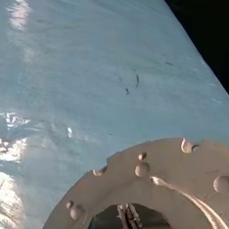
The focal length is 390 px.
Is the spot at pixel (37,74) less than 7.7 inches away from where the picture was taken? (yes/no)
no
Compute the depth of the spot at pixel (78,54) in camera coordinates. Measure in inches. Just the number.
14.3
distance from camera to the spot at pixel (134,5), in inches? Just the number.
20.3
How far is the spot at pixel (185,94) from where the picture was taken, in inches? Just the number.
15.0
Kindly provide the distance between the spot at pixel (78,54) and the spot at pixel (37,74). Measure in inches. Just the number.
2.5
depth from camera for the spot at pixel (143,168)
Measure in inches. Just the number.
4.7
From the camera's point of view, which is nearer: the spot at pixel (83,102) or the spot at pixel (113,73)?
spot at pixel (83,102)
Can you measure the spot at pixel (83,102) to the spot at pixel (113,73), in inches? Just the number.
2.6
